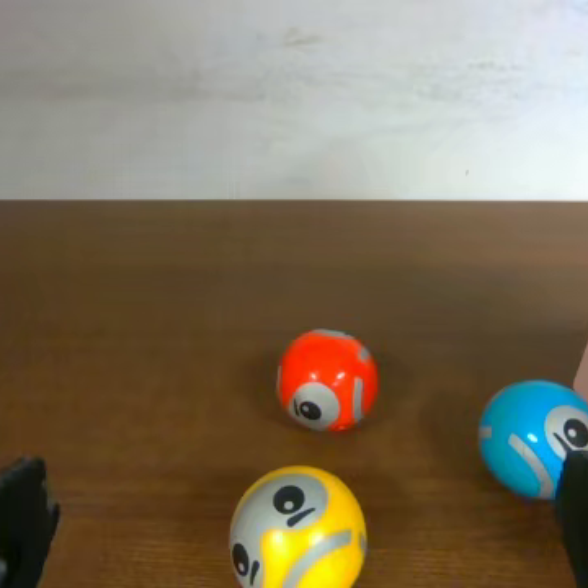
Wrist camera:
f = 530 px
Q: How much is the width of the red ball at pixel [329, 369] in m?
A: 0.055
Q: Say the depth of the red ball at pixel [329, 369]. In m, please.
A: 0.290
